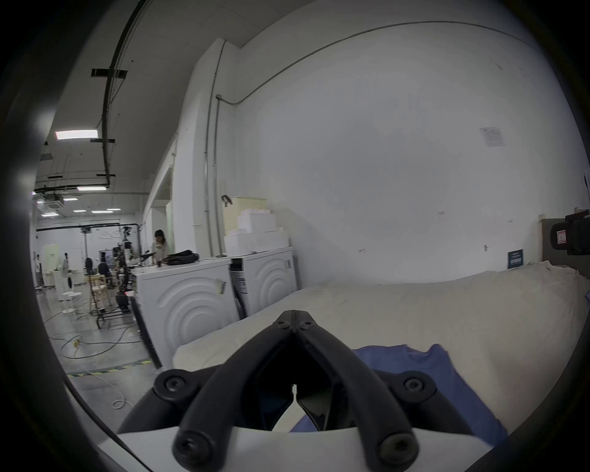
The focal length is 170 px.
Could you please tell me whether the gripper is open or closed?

The gripper looks closed, with its fingertips meeting.

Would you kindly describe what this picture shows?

A black gripper is in front of a surface covered with a beige sheet with a blue cloth on it, with white appliances and a large workspace to the left.

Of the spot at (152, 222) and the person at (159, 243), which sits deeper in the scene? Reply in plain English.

Given the spot at (152, 222) and the person at (159, 243), the farther one from the lens is the spot at (152, 222).

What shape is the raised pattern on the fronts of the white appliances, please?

Concentric rings

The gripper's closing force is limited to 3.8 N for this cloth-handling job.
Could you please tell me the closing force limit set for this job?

The closing force limit is 3.8 N.

